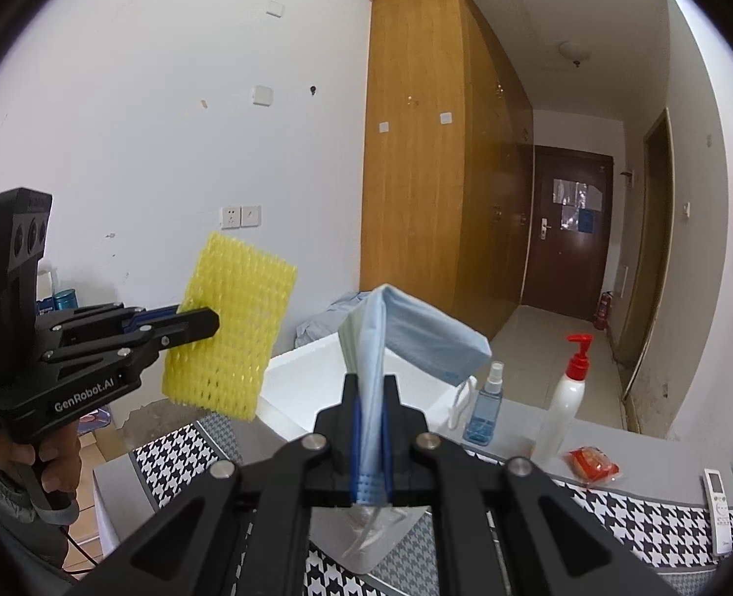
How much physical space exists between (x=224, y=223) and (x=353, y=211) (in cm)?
75.8

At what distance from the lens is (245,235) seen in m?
1.124

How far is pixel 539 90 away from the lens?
223.7 cm

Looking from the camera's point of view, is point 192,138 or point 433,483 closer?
point 433,483

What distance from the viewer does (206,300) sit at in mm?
165

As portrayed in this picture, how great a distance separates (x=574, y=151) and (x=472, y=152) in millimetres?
2580

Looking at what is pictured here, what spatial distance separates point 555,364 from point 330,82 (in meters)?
2.478

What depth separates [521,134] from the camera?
7.447 feet

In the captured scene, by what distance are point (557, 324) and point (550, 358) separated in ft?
3.173

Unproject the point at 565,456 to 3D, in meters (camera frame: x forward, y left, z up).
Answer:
(0.325, -0.294, -0.232)

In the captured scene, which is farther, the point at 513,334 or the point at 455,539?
the point at 513,334

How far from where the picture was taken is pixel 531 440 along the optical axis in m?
0.372

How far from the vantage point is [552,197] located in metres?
2.974

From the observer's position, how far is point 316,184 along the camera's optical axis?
1.343m

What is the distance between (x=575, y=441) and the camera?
35.0cm

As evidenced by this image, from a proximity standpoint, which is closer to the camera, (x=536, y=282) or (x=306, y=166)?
(x=306, y=166)

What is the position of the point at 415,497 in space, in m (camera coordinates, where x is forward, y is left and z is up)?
(0.066, -0.013, -0.053)

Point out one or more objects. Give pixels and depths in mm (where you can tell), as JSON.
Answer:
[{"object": "red packet", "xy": [591, 461], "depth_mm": 280}, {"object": "box", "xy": [310, 369], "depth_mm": 319}, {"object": "blue spray bottle", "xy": [486, 407], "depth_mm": 371}, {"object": "houndstooth-covered table", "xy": [637, 516]}, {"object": "light blue face mask", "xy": [417, 334], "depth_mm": 139}, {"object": "white pump bottle", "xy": [564, 403], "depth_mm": 275}]
